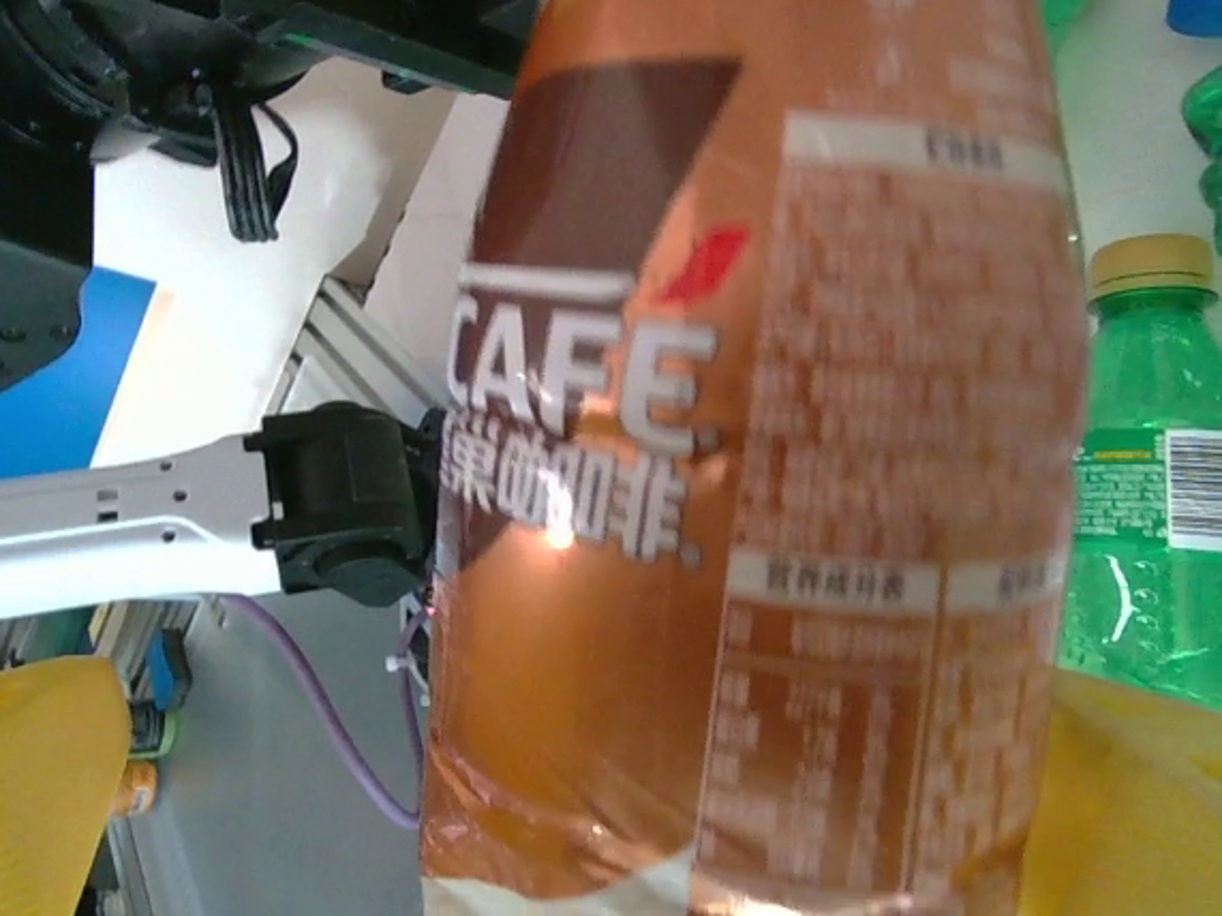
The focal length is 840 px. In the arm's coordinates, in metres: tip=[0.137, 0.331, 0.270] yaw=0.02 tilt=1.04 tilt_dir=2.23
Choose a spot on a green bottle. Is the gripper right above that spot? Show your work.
Green bottle: at (1143, 606)
Going straight down, the gripper lands at: (545, 703)
Error right in the image ≈ 0.022 m
Error up in the image ≈ 0.019 m
Image right, in the arm's axes = (cos(yaw), sin(yaw)) = (cos(0.02), sin(0.02)) = (1.000, 0.020)
Image up, in the arm's axes = (-sin(yaw), cos(yaw)) = (-0.020, 1.000)
Move = error right · image right + error up · image up = 0.022 · (1.000, 0.020) + 0.019 · (-0.020, 1.000) = (0.022, 0.019) m
Goal = tip + move = (0.137, 0.331) + (0.022, 0.019) = (0.159, 0.350) m
Length of the move = √(0.022² + 0.019²) = 0.029 m
Lined up (within 0.02 m)? 0.029 ≥ 0.02, so no
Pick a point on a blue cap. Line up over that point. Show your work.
Blue cap: at (1186, 5)
Going straight down, the gripper lands at: (545, 703)
Error right in the image ≈ 0.060 m
Error up in the image ≈ 0.203 m
Image right, in the arm's axes = (cos(yaw), sin(yaw)) = (cos(0.02), sin(0.02)) = (1.000, 0.020)
Image up, in the arm's axes = (-sin(yaw), cos(yaw)) = (-0.020, 1.000)
Move = error right · image right + error up · image up = 0.060 · (1.000, 0.020) + 0.203 · (-0.020, 1.000) = (0.056, 0.204) m
Goal = tip + move = (0.137, 0.331) + (0.056, 0.204) = (0.193, 0.535) m
Length of the move = √(0.056² + 0.204²) = 0.212 m
Lined up already (within 0.02 m)? 0.212 ≥ 0.02, so no
